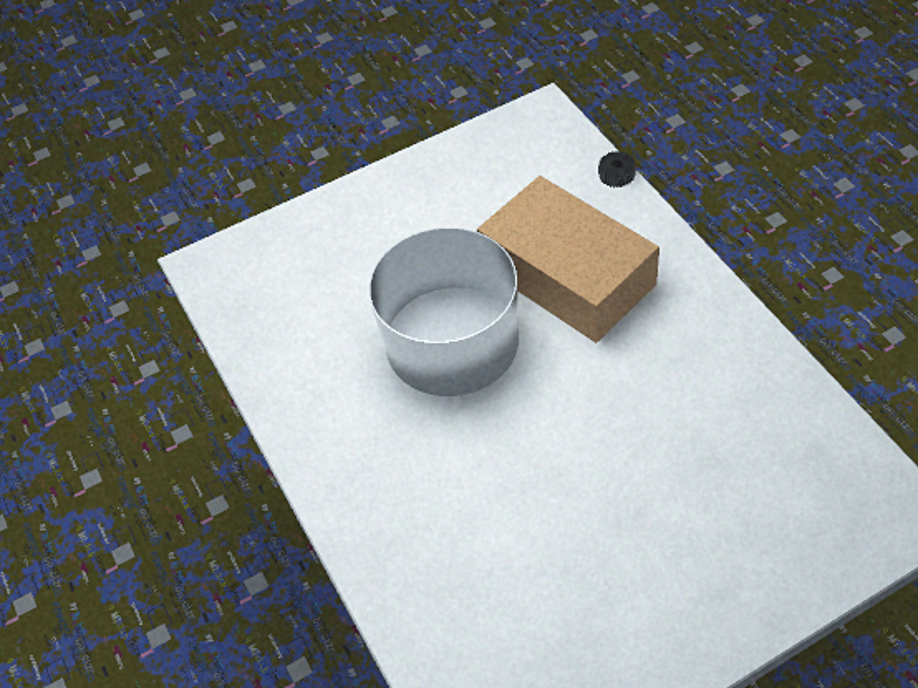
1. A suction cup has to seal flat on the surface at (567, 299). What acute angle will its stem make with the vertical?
89 deg.
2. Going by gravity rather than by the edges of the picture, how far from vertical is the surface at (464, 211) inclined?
90 deg.
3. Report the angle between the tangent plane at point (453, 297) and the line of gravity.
90 deg.
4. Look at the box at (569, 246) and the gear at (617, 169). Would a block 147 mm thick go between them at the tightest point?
No.
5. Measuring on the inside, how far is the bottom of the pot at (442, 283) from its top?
93 mm.
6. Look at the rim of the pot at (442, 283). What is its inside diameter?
148 mm.
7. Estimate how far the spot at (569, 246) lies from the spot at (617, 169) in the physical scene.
176 mm.
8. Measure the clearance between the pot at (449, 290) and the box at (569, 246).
22 mm.
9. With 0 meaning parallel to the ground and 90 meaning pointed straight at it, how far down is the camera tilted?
53 deg.
